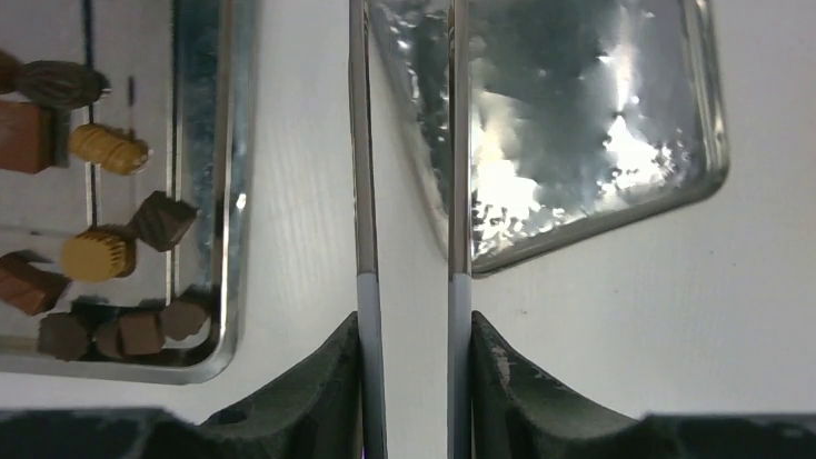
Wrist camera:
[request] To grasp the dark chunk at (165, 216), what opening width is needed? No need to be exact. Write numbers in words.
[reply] Three centimetres.
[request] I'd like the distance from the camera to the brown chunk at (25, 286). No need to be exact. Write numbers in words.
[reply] Twenty-seven centimetres.
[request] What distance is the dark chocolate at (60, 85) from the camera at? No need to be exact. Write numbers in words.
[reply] Twenty-four centimetres.
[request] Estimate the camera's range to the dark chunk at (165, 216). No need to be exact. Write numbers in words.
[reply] Twenty-seven centimetres.
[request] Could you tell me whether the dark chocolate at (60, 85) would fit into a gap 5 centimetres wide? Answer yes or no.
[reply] Yes.
